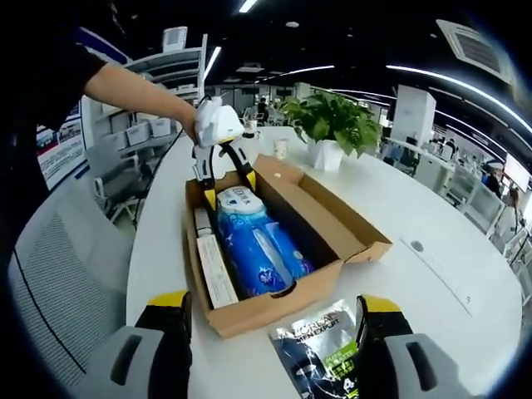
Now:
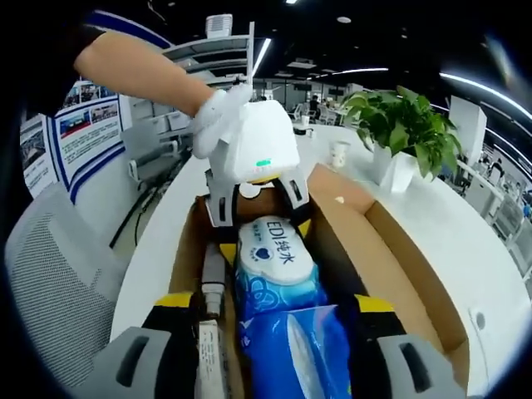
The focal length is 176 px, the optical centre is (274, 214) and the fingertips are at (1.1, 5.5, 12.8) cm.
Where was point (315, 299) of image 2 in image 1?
[266, 220]
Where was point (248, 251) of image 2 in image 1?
[224, 202]
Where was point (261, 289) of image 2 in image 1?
[235, 218]
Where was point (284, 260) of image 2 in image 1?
[246, 202]
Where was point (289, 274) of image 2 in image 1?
[250, 208]
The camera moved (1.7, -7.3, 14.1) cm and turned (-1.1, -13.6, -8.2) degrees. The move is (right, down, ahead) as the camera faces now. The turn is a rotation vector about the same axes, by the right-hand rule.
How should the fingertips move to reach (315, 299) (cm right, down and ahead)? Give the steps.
Same point in image 1: (266, 220)
Lens distortion: too large to triangulate
Depth ≈ 15.0 cm
Right of the camera ≈ 3.9 cm
Down from the camera ≈ 8.1 cm
From the fingertips = (right, down, depth) − fingertips = (3.9, 8.1, 15.0) − (1.1, 5.5, 12.8) = (2.8, 2.6, 2.2) cm
Between the fingers? no
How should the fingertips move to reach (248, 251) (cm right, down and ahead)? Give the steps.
Same point in image 1: (224, 202)
Lens distortion: small
With the camera's turn undone = (224, 202) rotated by (1.1, 13.6, 8.2) degrees = (269, 195)
Disparity in y = 195 − 251 = -56 px
Pixels from centre = 195 − 214 = -19 px
Depth = (focal length × move down − pixels from centre × move ahead) / disparity = (176 × (-7.3) − (-19) × 14.1) / (-56) = (-1284.8 − (-267.9)) / (-56) = -1016.9 / (-56) = 18.2 cm
Right of the camera = (x − centre x) × depth / focal length = (248 − 274) × 18.2 / 176 = -2.7 cm
Down from the camera = (y − centre y) × depth / focal length = (251 − 214) × 18.2 / 176 = 3.8 cm
From the fingertips = (right, down, depth) − fingertips = (-2.7, 3.8, 18.2) − (1.1, 5.5, 12.8) = (-3.8, -1.7, 5.4) cm
Between the fingers? no
